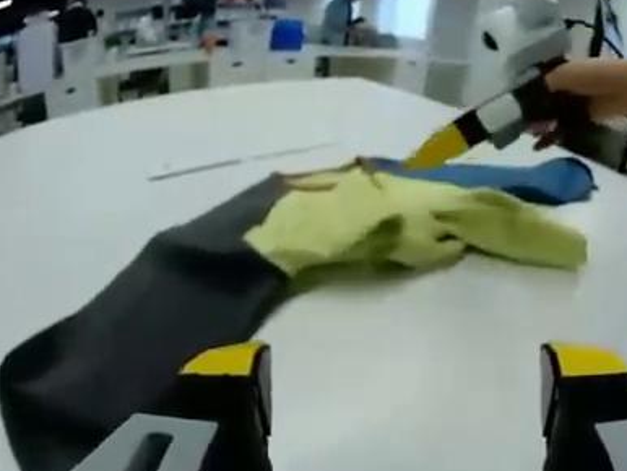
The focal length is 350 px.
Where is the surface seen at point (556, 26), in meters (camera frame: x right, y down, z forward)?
(0.186, -0.169, 0.187)

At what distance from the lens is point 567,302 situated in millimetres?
216

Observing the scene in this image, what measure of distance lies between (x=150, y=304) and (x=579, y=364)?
251 millimetres

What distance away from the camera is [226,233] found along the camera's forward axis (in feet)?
1.018

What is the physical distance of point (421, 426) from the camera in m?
0.156

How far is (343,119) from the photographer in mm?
658

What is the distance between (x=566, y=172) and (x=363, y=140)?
336 millimetres

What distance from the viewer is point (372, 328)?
0.712 feet

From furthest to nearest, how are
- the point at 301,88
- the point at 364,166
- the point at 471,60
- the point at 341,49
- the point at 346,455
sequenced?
the point at 471,60, the point at 341,49, the point at 301,88, the point at 364,166, the point at 346,455

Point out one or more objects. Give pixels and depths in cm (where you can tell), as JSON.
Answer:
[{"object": "garment", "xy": [358, 228]}, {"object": "blue sleeve", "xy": [527, 177]}, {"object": "white table", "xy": [408, 437], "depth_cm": 15.1}]

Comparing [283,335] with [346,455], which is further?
[283,335]

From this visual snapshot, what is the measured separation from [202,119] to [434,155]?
1.788 ft

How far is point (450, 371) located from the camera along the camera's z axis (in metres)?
0.183

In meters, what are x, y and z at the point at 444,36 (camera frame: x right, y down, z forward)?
(1.519, -2.495, 3.555)

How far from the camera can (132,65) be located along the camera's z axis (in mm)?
1949

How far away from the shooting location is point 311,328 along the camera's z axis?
0.220 m

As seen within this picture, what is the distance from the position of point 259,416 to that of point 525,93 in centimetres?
26.9
